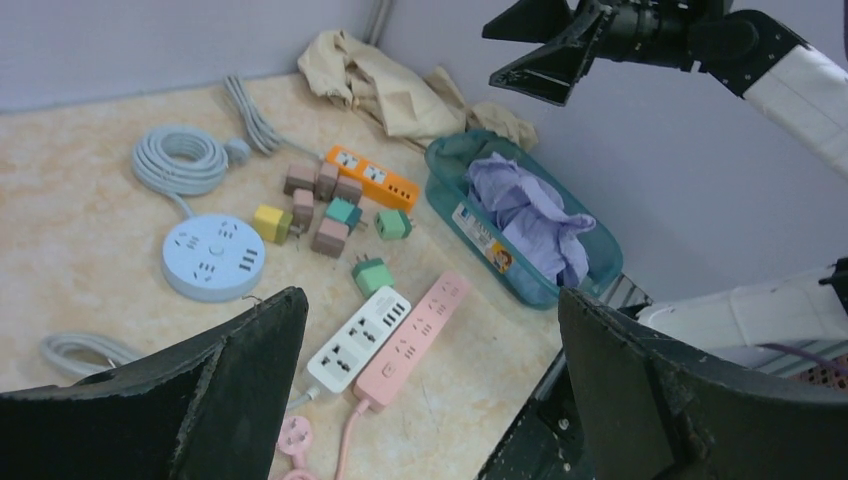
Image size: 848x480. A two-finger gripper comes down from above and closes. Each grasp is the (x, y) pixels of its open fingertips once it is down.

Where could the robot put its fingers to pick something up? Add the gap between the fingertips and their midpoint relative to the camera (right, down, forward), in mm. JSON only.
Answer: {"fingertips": [[370, 232], [414, 231]], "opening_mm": 77, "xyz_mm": [-59, -13, 668]}

